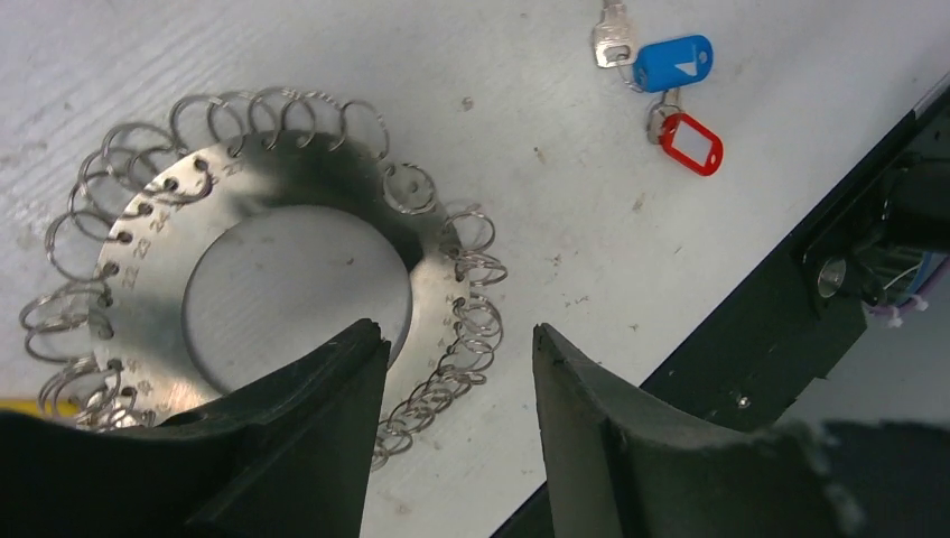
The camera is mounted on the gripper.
Question: Which way should the red tag near <690, 142> slide to get closer to the centre of the photo, left or right?
a. right
b. left
Answer: b. left

Question: Which side, left or right, should the arm veer to avoid clipping the blue tag near <674, 62>?
a. right
b. left
Answer: b. left

Question: Would pulling the red tag near <690, 142> to the left bring it closer to the centre of the photo?
a. yes
b. no
Answer: a. yes

